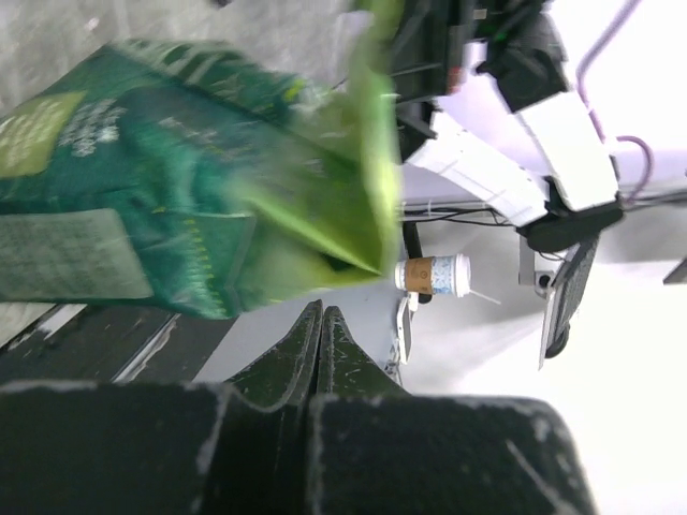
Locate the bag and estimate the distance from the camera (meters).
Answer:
(161, 215), 0.166 meters

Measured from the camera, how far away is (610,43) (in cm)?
60.6

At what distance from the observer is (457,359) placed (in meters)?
1.253

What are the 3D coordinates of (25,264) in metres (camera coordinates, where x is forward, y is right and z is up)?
(0.183, -0.140, -0.002)

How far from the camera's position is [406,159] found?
0.514 metres

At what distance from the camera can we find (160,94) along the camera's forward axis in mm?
191

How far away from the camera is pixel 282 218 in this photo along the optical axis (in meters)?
0.165

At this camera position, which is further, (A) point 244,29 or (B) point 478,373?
(B) point 478,373

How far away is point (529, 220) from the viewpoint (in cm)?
55.8

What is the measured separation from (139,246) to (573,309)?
2.766ft

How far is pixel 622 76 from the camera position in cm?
63.2

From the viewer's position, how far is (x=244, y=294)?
0.192 metres

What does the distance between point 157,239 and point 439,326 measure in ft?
3.619

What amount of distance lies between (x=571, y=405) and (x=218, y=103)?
1.138m

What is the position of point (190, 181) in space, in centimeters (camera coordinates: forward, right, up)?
(16.4, -5.9, 3.1)

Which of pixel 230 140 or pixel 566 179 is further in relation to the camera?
pixel 566 179

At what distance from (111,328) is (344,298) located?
0.393m

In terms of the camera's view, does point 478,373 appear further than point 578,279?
Yes
